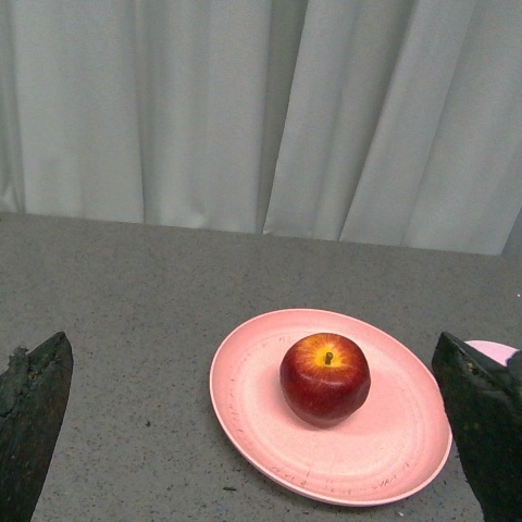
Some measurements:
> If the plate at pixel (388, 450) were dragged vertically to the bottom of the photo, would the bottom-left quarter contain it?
no
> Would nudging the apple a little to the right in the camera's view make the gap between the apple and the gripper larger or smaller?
larger
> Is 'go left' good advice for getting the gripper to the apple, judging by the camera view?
no
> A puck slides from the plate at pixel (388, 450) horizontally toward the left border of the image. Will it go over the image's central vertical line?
yes
